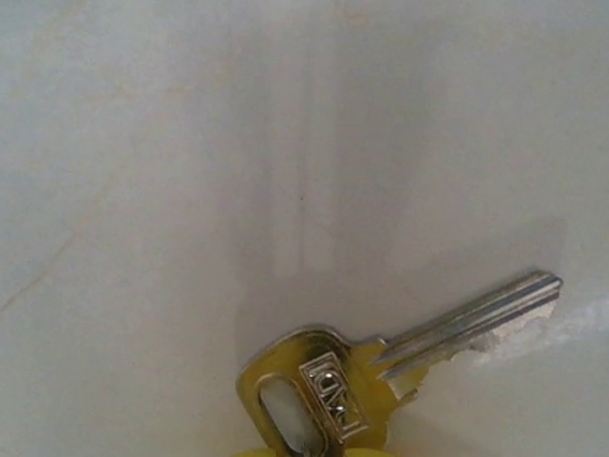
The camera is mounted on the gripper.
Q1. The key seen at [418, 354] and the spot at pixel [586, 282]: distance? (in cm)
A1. About 2.8 cm

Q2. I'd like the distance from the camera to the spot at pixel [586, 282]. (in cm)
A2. About 8.8 cm

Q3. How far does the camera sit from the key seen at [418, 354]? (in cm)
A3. About 9.0 cm

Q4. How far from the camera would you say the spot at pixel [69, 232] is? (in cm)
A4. About 8.9 cm

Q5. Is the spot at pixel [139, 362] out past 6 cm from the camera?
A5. Yes

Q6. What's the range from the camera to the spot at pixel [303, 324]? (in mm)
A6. About 91 mm

